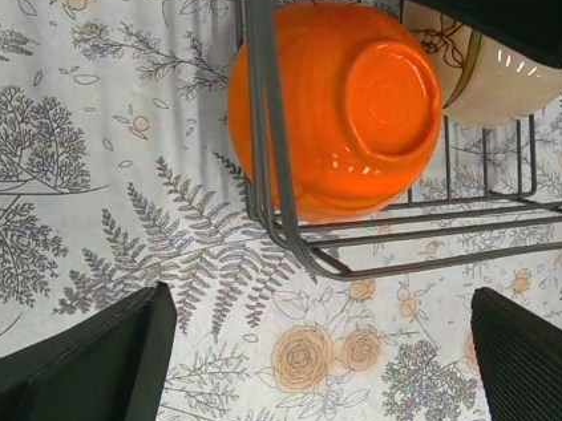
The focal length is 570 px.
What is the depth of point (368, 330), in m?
0.359
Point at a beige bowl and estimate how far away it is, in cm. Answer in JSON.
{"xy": [498, 85], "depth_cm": 30.9}
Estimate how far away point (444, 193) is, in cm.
38.1
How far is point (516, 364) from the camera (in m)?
0.113
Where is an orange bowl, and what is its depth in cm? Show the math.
Location: (360, 96)
Endpoints: (350, 3), (374, 210)
Size in pixels = sqrt((374 - 350)^2 + (210 - 3)^2) = 208 px
Physical size ≈ 9.9 cm
Distance from the camera = focal length * physical size / size in pixels = 570 * 9.9 / 208 = 27.1 cm
